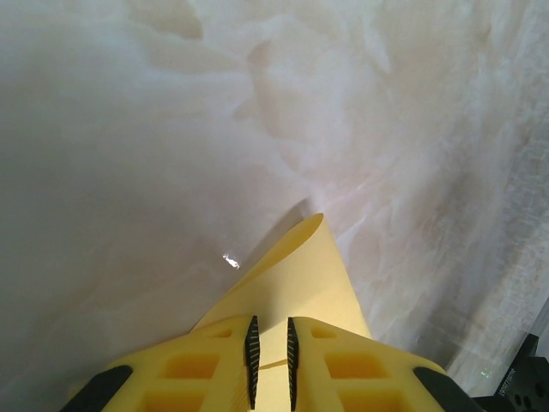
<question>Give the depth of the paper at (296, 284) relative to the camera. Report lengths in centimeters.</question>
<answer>9.8 cm.</answer>
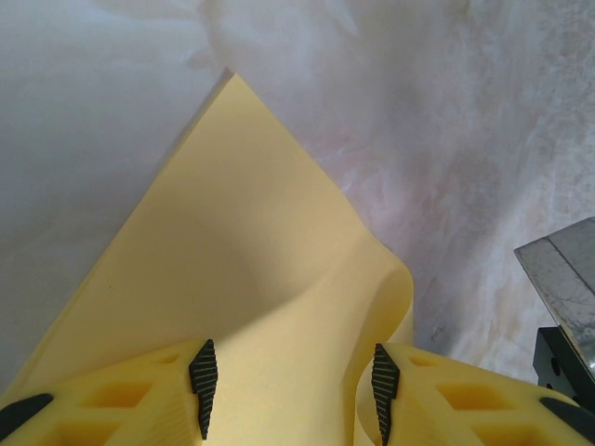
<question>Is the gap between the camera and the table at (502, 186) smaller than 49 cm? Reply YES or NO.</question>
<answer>YES.</answer>
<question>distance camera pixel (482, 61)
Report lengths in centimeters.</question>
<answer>18.3 cm.</answer>
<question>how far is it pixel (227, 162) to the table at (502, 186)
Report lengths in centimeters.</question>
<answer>19.0 cm.</answer>
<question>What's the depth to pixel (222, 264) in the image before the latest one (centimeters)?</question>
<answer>8.3 cm.</answer>
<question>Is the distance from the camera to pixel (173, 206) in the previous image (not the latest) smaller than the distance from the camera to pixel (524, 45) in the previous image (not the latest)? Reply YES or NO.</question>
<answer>YES.</answer>
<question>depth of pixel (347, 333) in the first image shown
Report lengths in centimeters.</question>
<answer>7.8 cm.</answer>
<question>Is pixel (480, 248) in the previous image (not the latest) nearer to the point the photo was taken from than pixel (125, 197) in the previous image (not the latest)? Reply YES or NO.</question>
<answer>NO.</answer>
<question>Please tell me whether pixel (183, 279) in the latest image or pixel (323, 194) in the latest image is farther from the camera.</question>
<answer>Pixel (323, 194) in the latest image.</answer>
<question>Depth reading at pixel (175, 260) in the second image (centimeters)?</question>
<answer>8.8 cm.</answer>
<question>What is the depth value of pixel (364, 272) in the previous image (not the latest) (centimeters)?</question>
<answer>12.8 cm.</answer>
